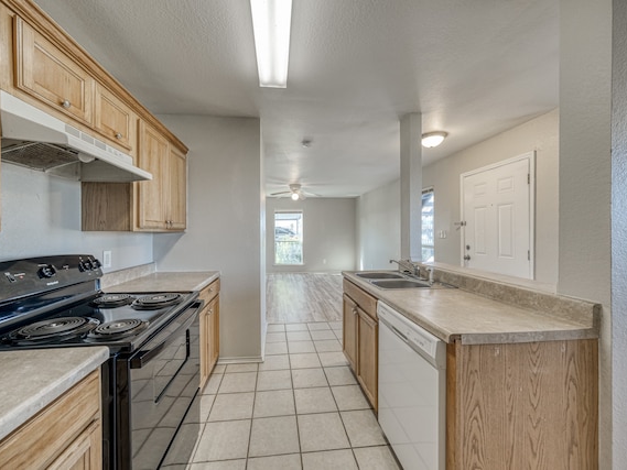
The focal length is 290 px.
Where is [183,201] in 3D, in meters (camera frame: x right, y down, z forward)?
(-1.19, -0.30, 2.60)

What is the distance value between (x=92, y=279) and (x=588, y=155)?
2.54 meters

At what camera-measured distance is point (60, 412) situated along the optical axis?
0.74 metres

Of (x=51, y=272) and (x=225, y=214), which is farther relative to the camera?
(x=225, y=214)

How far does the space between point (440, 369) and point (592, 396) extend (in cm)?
59

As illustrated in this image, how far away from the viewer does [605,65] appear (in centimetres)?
111

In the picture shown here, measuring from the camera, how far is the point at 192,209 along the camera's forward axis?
8.91 feet

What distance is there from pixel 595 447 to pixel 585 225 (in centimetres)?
86

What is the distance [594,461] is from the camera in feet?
3.68

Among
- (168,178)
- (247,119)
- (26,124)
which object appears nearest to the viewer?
(26,124)

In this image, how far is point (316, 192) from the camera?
293 inches

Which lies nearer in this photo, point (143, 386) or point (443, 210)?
point (143, 386)

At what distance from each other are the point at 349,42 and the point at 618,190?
1.46 meters

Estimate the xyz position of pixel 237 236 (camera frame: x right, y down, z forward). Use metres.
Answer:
(-0.74, 0.01, 2.76)

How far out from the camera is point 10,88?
0.99 metres

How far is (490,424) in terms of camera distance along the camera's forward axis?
1.09 m

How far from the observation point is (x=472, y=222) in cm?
376

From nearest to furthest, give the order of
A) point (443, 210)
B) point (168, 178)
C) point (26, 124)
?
1. point (26, 124)
2. point (168, 178)
3. point (443, 210)

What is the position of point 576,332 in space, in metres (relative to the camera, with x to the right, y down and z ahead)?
(1.01, 0.38, 1.12)

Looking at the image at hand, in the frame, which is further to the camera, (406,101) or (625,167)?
(406,101)

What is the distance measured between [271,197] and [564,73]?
24.4ft

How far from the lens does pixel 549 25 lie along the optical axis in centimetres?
159

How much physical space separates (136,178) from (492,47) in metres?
2.32
